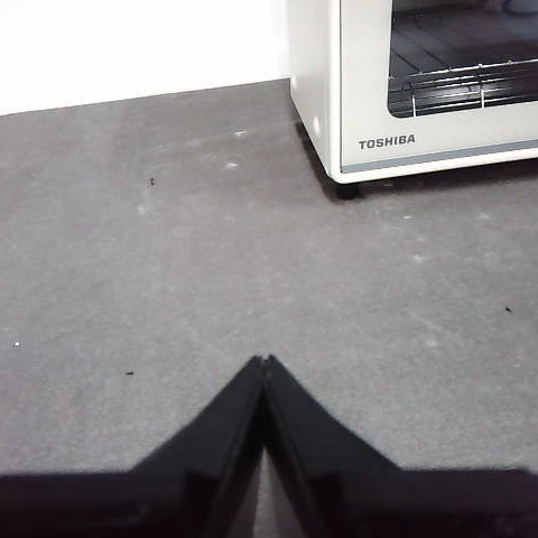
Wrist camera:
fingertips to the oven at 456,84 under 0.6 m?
Yes

